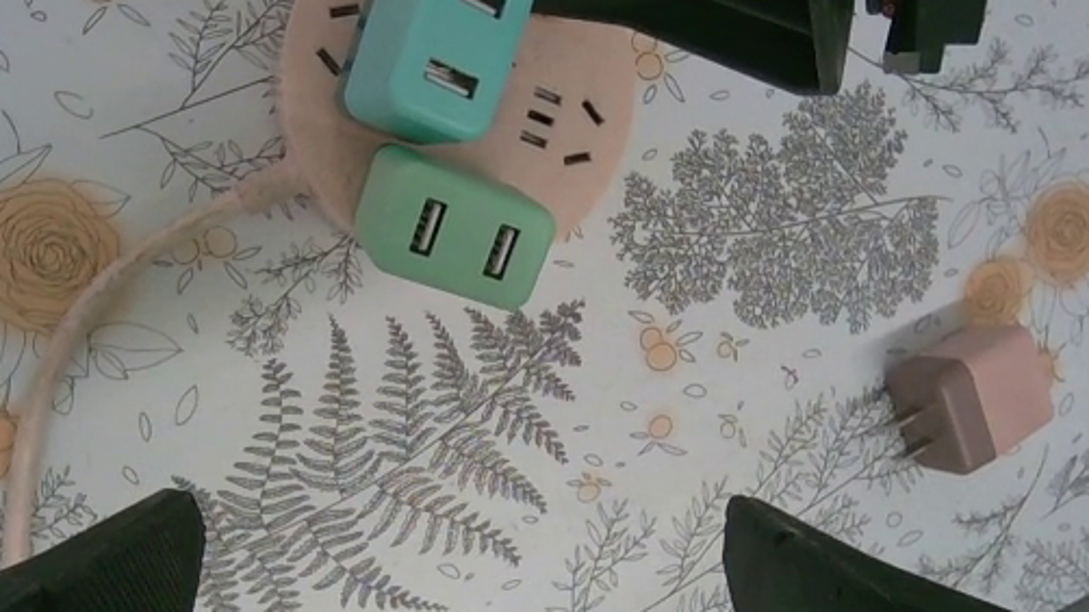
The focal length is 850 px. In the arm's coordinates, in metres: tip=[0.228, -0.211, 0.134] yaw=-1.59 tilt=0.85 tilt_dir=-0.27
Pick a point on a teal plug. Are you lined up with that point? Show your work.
Teal plug: at (439, 37)
Going straight down, the gripper lands at: (358, 443)
Error right in the image ≈ 0.006 m
Error up in the image ≈ 0.094 m
Image right, in the arm's axes = (cos(yaw), sin(yaw)) = (cos(-1.59), sin(-1.59)) = (-0.019, -1.000)
Image up, in the arm's axes = (-sin(yaw), cos(yaw)) = (1.000, -0.019)
Move = error right * image right + error up * image up = 0.006 * (-0.019, -1.000) + 0.094 * (1.000, -0.019) = (0.094, -0.008) m
Target = tip + move = (0.228, -0.211) + (0.094, -0.008) = (0.322, -0.219) m
Distance to move = sqrt(0.094^2 + (-0.008)^2) = 0.094 m
Lined up (within 0.02 m)? 0.094 >= 0.02, so no
